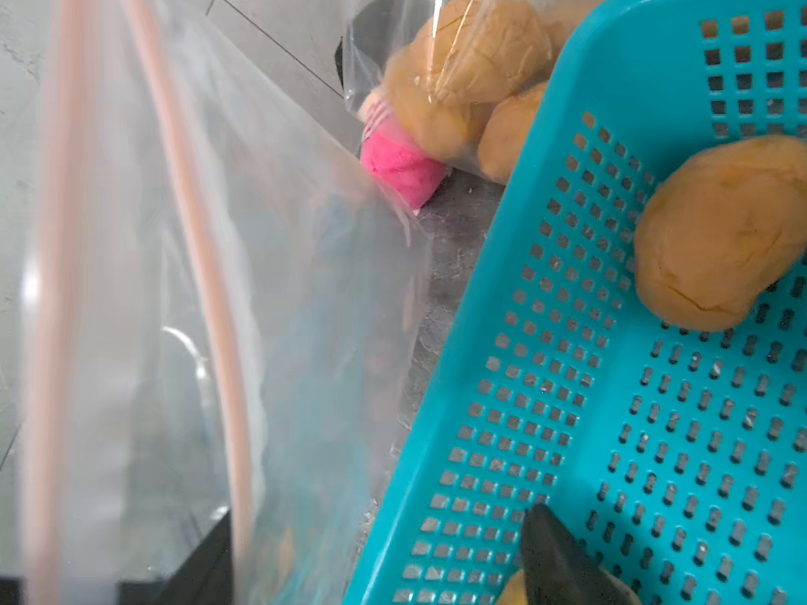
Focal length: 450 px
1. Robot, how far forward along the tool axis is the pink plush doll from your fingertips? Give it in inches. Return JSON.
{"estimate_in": 11.2}
